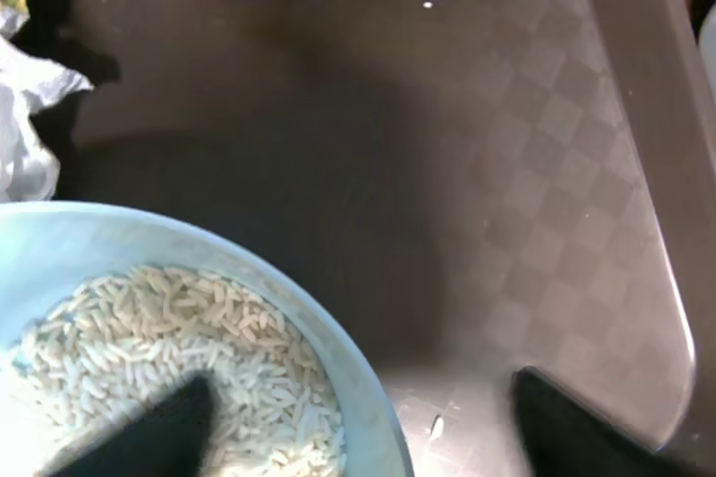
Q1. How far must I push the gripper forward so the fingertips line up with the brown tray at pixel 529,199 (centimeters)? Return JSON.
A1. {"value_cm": 5.0}

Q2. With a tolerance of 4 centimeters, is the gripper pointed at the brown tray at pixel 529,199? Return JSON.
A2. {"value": false}

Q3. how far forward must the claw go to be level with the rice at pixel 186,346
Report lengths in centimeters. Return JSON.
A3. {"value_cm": 1.3}

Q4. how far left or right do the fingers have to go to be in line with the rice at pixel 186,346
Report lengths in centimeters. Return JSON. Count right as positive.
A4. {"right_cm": -4.2}

